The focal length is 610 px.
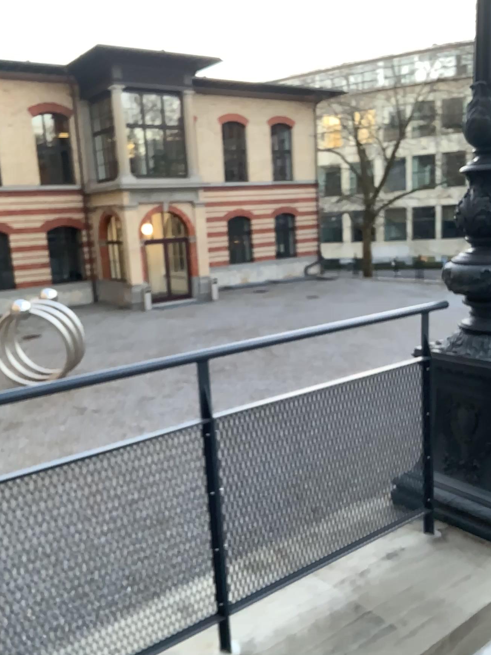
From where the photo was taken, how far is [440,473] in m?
2.72

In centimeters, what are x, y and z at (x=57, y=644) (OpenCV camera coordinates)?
(-52, 87, 169)

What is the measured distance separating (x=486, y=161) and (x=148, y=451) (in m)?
1.80

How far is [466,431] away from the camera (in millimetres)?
2646

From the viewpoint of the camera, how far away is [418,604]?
2.19 metres

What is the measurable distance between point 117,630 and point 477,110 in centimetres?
231

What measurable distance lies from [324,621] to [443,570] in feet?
1.86

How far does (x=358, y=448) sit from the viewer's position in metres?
2.34

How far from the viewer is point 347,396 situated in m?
2.27

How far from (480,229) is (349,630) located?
1635 mm

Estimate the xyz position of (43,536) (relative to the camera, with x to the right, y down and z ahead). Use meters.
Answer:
(-0.53, 0.55, 1.63)

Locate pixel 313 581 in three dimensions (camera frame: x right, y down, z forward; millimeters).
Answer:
(258, 967, 2330)

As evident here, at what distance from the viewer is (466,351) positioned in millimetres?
2592

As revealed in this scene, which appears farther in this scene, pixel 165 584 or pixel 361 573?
pixel 361 573

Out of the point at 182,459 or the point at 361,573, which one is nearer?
the point at 182,459

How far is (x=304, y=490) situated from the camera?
2.19 metres

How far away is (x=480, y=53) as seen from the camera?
2.44 m

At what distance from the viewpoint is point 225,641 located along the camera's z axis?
1.98 meters

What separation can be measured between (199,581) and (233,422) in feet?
1.70

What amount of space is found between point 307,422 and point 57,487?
901 millimetres
